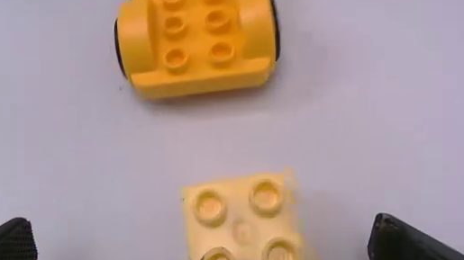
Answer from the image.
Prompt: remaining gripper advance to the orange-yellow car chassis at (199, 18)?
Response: 2.6 in ahead.

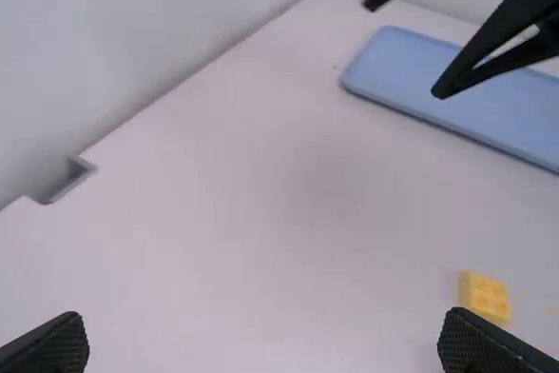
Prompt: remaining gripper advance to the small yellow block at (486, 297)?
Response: 7.0 in ahead.

